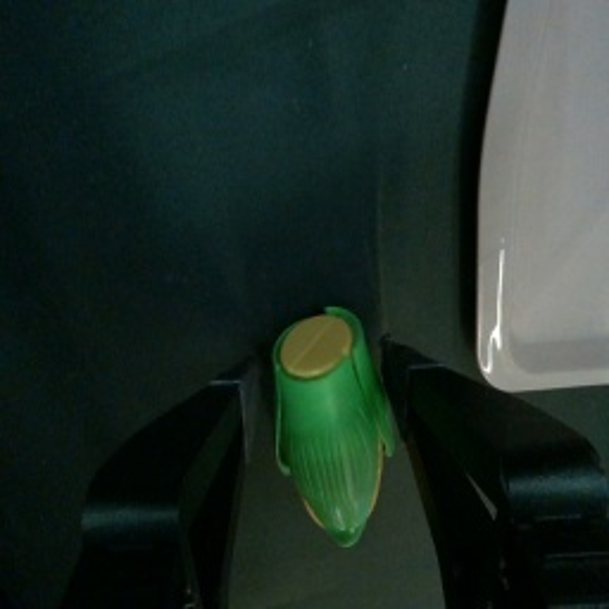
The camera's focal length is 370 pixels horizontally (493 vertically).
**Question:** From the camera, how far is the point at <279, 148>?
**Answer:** 12.6 cm

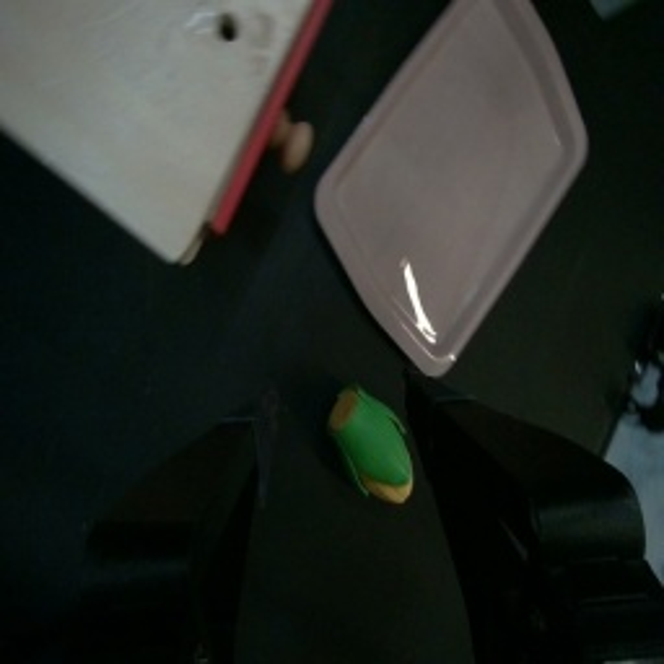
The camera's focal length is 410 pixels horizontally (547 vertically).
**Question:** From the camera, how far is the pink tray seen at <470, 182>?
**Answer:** 30.5 cm

